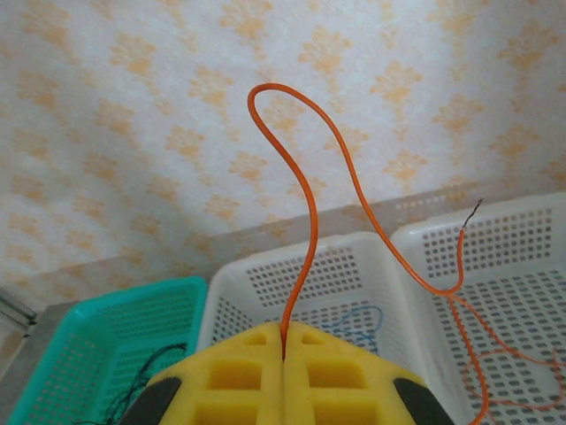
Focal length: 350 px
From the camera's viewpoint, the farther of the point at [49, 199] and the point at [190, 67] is the point at [49, 199].
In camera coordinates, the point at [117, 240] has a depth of 617 millimetres.
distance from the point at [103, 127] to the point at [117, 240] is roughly 230 millimetres
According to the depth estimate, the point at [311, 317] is 532 millimetres from the camera.
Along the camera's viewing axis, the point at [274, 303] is 551 millimetres out.
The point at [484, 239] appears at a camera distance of 470 millimetres.
